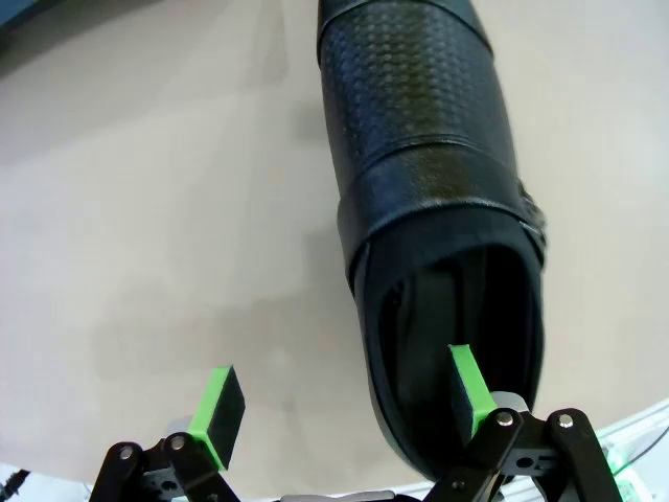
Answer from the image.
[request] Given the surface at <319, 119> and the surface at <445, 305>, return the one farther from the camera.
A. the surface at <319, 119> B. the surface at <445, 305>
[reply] A
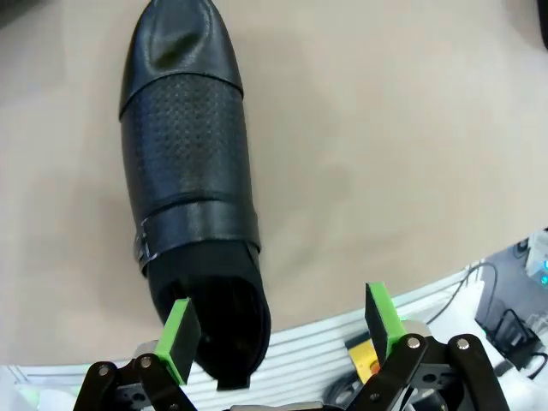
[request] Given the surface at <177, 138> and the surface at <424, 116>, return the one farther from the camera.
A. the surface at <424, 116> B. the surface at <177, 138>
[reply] A
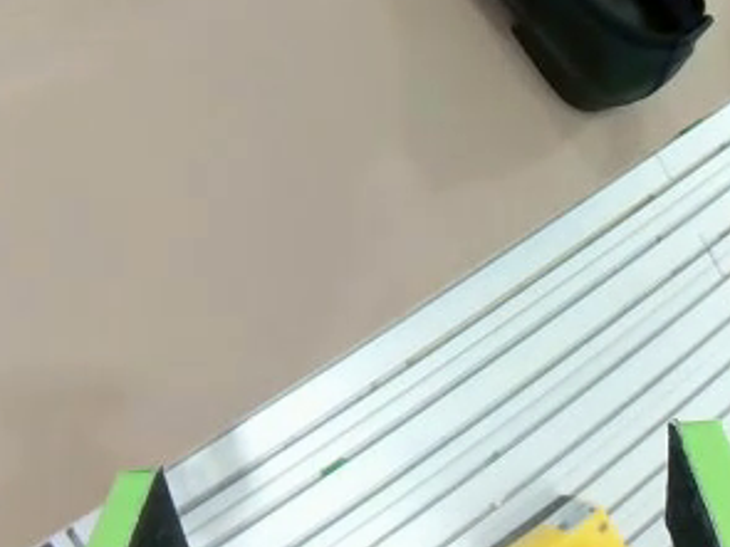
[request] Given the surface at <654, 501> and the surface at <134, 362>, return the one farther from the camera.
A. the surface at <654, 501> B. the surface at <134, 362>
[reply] A
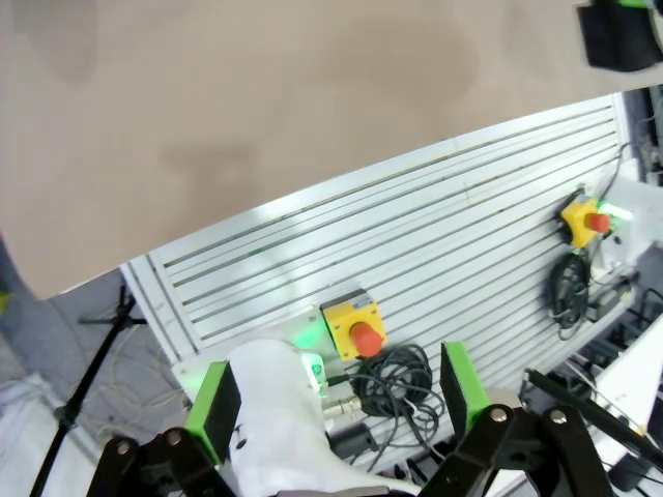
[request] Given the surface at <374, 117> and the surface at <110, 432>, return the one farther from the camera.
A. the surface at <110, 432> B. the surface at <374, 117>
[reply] A
